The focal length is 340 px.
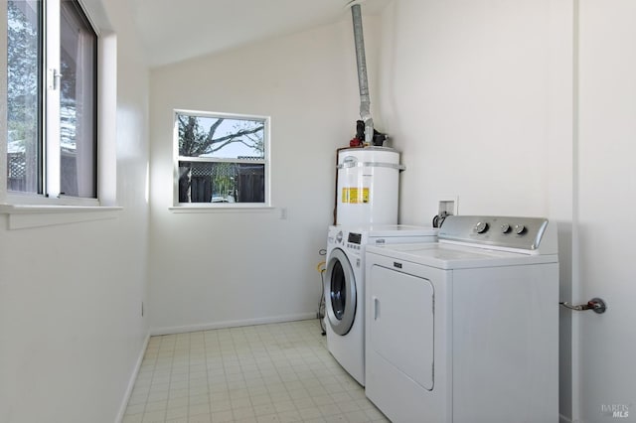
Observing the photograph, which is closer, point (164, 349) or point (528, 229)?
point (528, 229)

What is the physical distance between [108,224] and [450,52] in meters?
2.60

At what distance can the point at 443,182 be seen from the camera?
2.68 m

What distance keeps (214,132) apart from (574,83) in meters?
2.83

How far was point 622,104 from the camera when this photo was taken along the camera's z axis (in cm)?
155

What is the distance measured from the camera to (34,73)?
3.58ft

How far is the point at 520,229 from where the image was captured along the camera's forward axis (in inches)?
68.8

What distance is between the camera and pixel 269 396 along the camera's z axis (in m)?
2.12

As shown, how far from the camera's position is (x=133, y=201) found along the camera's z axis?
2.28 metres

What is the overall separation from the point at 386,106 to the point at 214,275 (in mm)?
2401

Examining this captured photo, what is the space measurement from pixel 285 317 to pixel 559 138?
275 cm

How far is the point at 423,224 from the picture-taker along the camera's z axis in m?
2.89

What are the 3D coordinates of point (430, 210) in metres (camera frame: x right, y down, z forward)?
(0.94, -0.01, 2.82)

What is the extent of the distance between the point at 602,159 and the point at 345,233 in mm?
1482

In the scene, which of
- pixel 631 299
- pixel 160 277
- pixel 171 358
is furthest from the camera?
pixel 160 277

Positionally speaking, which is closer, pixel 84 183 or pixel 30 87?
pixel 30 87

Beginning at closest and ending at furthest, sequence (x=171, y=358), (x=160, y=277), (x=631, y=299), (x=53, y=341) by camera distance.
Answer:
(x=53, y=341) → (x=631, y=299) → (x=171, y=358) → (x=160, y=277)

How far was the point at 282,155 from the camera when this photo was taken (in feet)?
11.3

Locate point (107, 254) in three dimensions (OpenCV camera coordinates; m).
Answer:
(-0.98, 0.20, 1.58)

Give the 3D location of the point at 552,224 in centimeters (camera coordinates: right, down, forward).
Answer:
(115, 7, 167)

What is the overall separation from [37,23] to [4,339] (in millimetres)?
1011

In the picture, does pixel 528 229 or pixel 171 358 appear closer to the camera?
pixel 528 229

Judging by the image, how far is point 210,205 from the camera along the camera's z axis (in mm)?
3258
